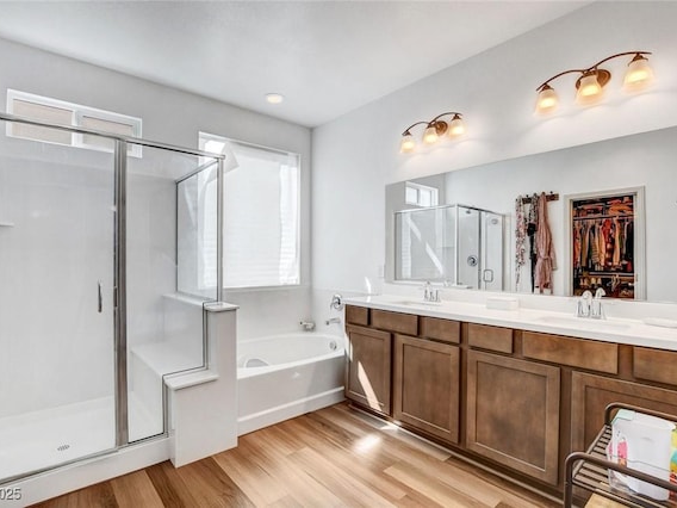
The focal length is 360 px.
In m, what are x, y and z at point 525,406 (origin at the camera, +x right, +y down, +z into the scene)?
(0.99, 0.81, 1.93)

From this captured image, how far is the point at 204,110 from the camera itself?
3.34 metres

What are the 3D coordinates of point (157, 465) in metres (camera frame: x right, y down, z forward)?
(-1.10, 1.29, 2.19)

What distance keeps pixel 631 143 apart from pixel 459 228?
1117 mm

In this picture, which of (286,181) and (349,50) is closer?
(349,50)

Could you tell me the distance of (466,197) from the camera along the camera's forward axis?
2.74m

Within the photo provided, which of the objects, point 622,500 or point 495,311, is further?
point 495,311

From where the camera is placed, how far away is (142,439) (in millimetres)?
2206

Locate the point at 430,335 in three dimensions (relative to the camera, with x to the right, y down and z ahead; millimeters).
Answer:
(604, 535, 2372)

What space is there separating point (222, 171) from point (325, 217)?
1.49 m

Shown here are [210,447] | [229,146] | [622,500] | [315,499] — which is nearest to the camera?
[622,500]

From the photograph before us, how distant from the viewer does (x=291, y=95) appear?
10.9ft

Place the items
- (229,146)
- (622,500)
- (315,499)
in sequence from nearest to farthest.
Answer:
(622,500), (315,499), (229,146)

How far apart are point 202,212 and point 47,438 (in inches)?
68.1

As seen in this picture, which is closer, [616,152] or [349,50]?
[616,152]

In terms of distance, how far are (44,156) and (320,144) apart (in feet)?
8.11

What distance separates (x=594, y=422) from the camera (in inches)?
66.8

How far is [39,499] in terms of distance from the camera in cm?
185

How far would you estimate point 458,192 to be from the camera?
9.17ft

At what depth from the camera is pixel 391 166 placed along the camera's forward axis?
3292mm

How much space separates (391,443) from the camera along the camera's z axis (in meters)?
2.44

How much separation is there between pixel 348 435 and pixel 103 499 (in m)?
1.46

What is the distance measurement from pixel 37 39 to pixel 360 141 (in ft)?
8.40
